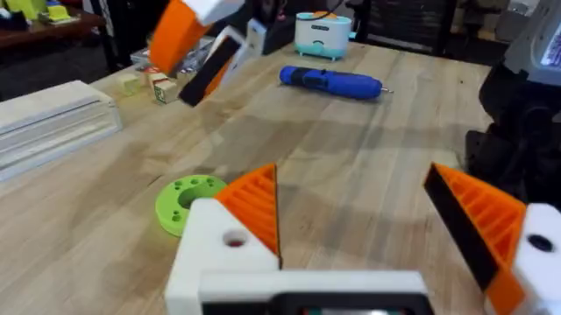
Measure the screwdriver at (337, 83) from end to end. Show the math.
True size: about 20.7 cm
Edge pixels: (279, 75), (382, 90)
Apparent size = sqrt((382 - 279)^2 + (90 - 75)^2) = 104 px
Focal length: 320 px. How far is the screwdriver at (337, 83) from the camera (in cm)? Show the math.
Distance from the camera = focal length * true size / apparent size = 320 * 20.7 / 104 = 63.7 cm
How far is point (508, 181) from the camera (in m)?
0.397
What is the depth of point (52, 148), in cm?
44.8
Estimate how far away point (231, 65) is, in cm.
34.0
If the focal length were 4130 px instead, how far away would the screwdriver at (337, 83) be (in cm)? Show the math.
Distance from the camera = focal length * true size / apparent size = 4130 * 20.7 / 104 = 822.0 cm
